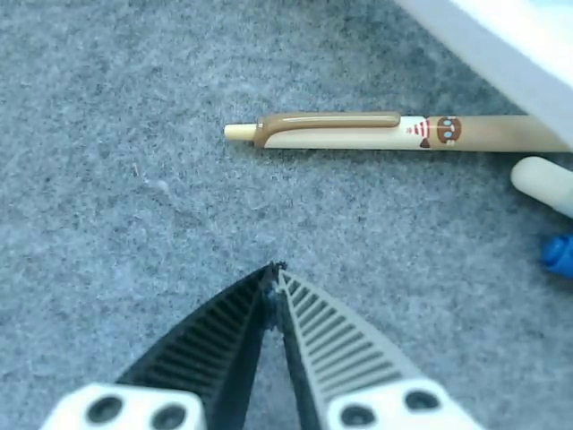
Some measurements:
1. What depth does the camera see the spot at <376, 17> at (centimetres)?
17 cm
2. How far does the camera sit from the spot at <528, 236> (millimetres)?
144 mm
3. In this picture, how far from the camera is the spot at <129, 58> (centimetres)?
18 cm
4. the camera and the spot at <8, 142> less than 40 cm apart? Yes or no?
Yes
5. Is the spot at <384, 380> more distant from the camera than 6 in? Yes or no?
No
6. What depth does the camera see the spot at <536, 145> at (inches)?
6 in
